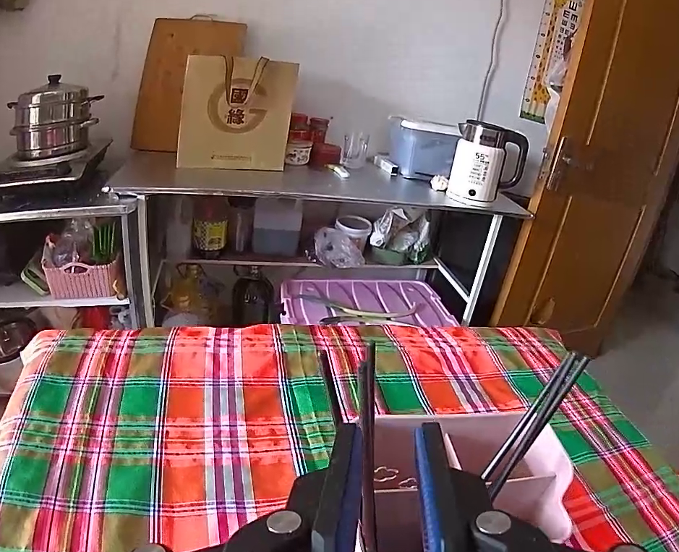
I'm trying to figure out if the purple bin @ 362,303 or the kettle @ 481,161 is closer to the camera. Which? kettle
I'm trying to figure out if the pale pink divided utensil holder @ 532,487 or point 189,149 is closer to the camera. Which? pale pink divided utensil holder @ 532,487
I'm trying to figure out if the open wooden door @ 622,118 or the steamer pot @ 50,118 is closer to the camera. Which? steamer pot
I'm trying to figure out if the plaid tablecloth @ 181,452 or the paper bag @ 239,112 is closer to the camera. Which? plaid tablecloth
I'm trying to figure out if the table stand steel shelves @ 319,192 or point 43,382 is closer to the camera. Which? point 43,382
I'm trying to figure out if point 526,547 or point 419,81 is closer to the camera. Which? point 526,547
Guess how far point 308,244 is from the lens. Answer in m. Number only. 1.543
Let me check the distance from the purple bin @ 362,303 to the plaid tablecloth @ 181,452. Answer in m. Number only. 1.067
